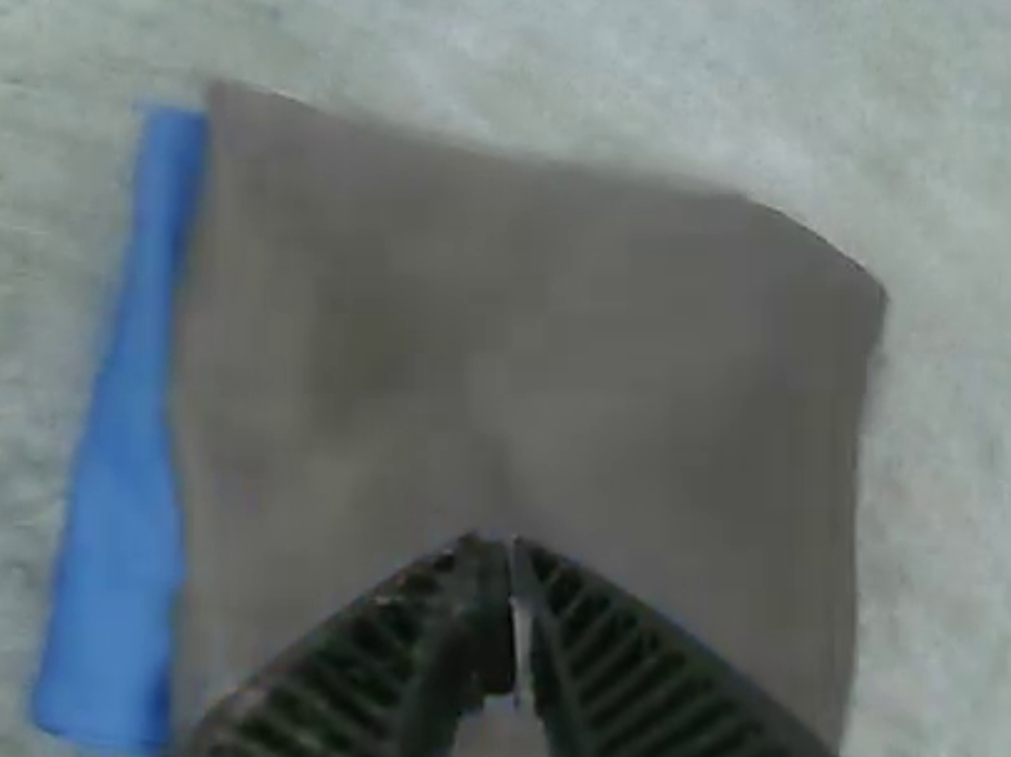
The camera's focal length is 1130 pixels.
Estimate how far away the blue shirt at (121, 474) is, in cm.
24.0
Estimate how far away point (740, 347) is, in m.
0.313
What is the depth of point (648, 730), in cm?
10.0
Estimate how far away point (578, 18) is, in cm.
31.0
